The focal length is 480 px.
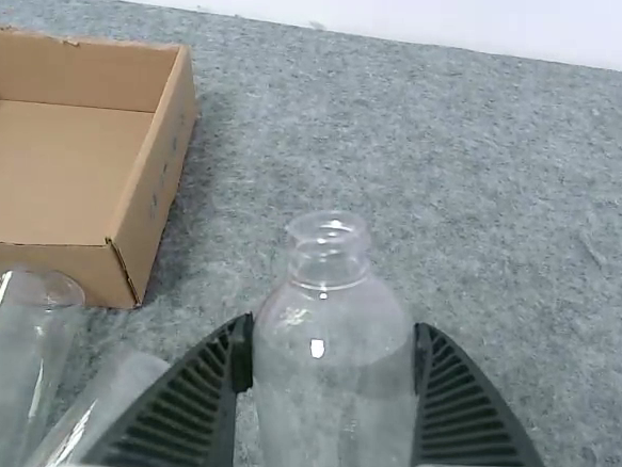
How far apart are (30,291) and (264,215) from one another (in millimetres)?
123

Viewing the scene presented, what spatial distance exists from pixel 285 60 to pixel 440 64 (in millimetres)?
131

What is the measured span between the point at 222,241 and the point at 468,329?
143mm

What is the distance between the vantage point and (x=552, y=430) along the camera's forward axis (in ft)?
0.72

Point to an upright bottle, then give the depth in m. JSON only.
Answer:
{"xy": [327, 301], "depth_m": 0.132}

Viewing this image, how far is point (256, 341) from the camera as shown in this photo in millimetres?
130

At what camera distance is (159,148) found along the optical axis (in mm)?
256

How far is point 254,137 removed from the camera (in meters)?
0.33

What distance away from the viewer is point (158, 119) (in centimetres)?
25.5

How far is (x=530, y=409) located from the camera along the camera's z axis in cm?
22.4

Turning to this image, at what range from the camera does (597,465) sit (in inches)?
8.27

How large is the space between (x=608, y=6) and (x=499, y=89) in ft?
0.36

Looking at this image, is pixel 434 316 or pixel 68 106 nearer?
pixel 434 316

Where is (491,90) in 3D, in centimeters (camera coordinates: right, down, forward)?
(14.8, -11.8, 39.0)

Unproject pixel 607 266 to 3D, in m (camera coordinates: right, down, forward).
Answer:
(0.178, 0.019, 0.282)

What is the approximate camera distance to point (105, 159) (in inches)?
12.18
